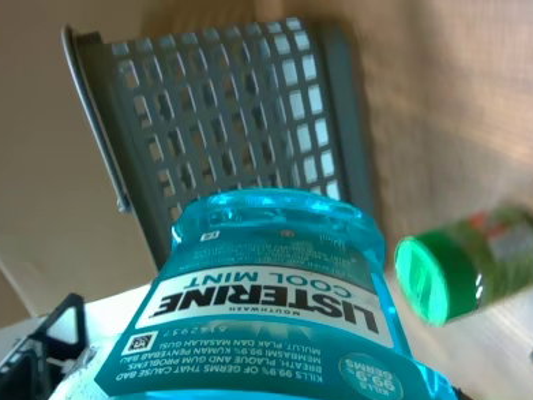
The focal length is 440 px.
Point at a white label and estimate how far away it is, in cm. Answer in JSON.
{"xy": [239, 291], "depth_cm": 8.5}
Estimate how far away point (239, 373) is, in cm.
6.5
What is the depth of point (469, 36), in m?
0.31
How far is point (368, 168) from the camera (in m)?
0.52
